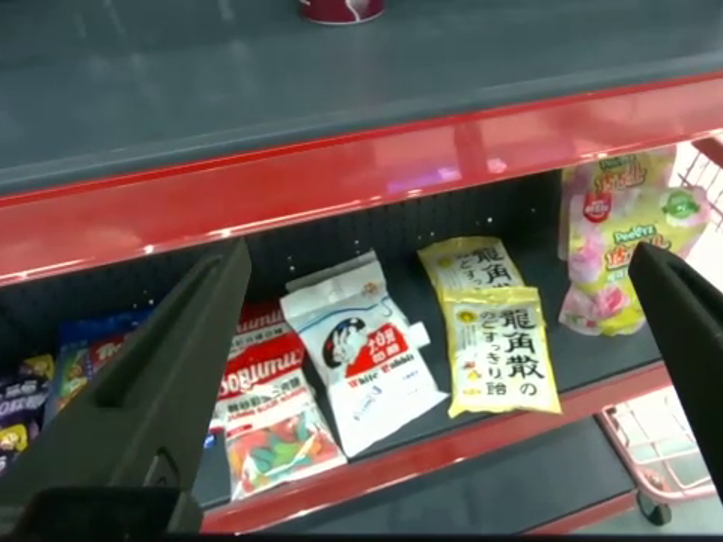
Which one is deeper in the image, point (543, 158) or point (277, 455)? Point (277, 455)
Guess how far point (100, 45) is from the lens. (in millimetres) Around 363 millimeters
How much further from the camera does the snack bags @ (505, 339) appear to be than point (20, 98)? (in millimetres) Around 312 millimeters
